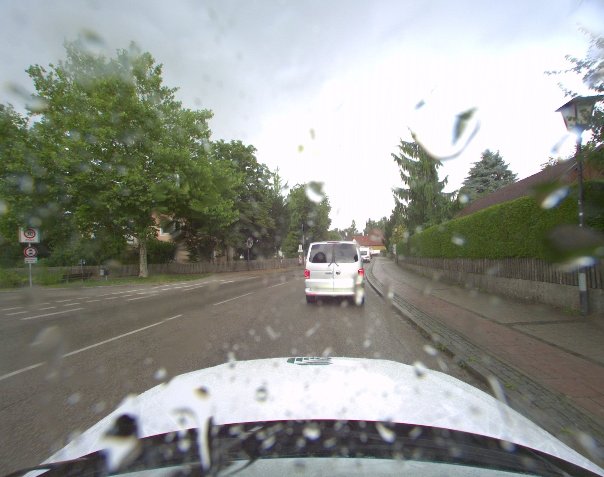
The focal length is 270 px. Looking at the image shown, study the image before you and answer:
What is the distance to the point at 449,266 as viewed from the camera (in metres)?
11.8

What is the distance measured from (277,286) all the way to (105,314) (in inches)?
292

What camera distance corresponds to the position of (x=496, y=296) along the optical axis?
24.6 feet

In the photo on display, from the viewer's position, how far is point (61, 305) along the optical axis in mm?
9361

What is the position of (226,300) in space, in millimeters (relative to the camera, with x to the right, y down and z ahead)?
(-2703, 2179, 9611)

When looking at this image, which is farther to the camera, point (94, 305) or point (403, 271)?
point (403, 271)

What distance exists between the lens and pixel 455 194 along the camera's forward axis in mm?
20035

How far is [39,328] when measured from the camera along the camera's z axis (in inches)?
238

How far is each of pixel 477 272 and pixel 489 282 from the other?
37.1 inches

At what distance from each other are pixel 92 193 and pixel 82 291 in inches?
194

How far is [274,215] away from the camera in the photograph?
27063mm

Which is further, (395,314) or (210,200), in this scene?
(210,200)

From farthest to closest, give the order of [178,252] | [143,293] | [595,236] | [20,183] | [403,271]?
[178,252] → [403,271] → [20,183] → [143,293] → [595,236]

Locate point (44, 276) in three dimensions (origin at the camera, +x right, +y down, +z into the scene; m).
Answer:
(-20.00, 2.96, 21.29)

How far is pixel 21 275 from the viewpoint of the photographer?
824 inches

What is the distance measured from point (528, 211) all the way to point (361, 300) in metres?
4.69

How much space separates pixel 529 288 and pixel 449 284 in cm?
396

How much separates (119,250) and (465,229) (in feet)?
89.2

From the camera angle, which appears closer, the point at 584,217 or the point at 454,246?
the point at 584,217

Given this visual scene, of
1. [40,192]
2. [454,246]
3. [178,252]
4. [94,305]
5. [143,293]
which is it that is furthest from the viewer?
[178,252]

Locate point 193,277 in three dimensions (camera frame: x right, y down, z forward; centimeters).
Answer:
(-776, 282, 1949)

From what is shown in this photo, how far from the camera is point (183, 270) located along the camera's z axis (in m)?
23.4

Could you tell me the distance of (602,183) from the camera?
517cm
